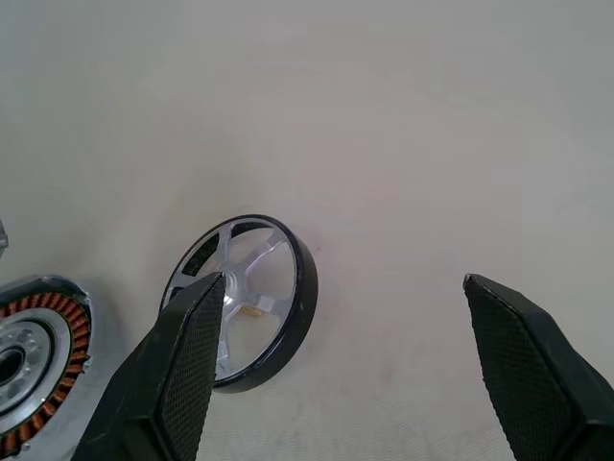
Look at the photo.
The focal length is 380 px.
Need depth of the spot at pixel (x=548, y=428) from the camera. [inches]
~2.6 in
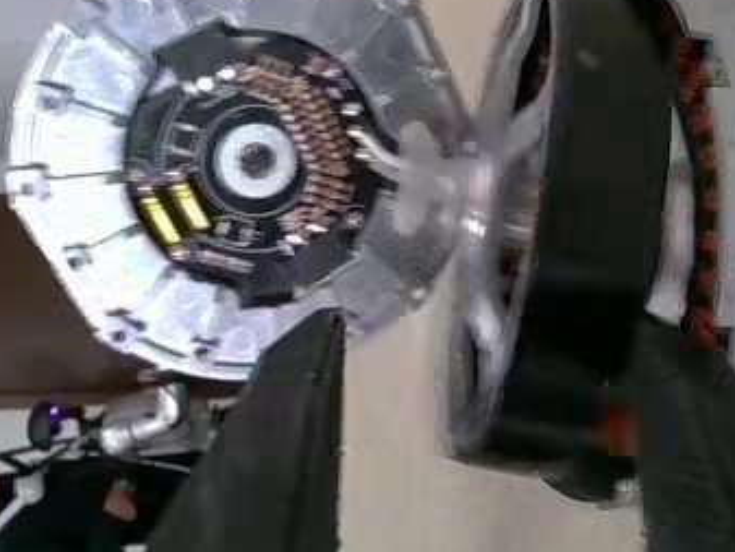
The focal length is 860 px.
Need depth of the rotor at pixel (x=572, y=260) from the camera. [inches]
~3.7 in
